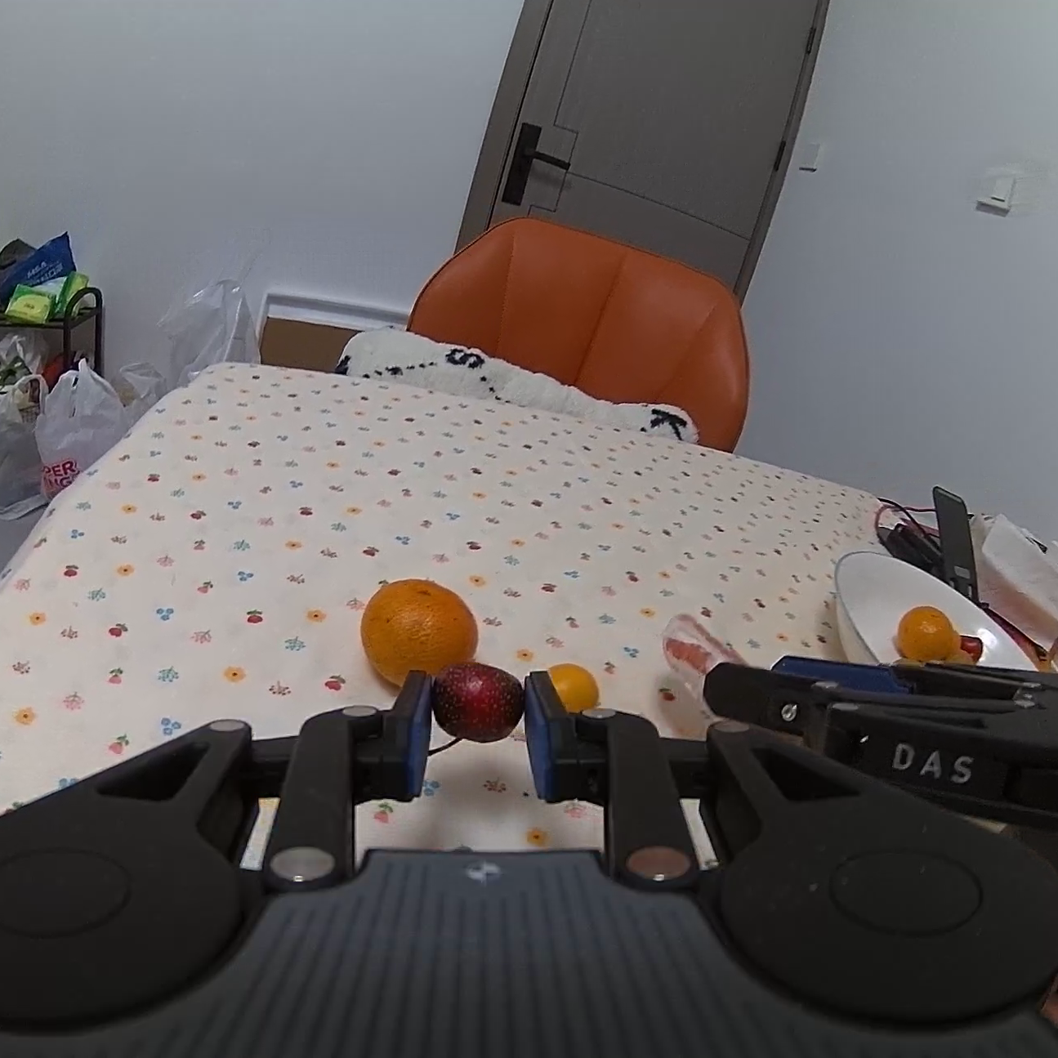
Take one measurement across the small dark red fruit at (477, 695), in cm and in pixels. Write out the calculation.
Real size ≈ 2.0 cm
Opposite edges: (477, 662), (477, 742)
Size in pixels = 742 − 662 = 80 px
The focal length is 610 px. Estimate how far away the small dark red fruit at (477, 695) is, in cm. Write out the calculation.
Depth = focal length × real size ÷ size in pixels = 610 × 2.0 ÷ 80 = 15.2 cm
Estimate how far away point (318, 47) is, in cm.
113.9
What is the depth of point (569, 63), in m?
1.227
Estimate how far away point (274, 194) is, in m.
1.355
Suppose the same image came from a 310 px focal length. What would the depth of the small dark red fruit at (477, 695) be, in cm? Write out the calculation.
Depth = focal length × real size ÷ size in pixels = 310 × 2.0 ÷ 80 = 7.8 cm
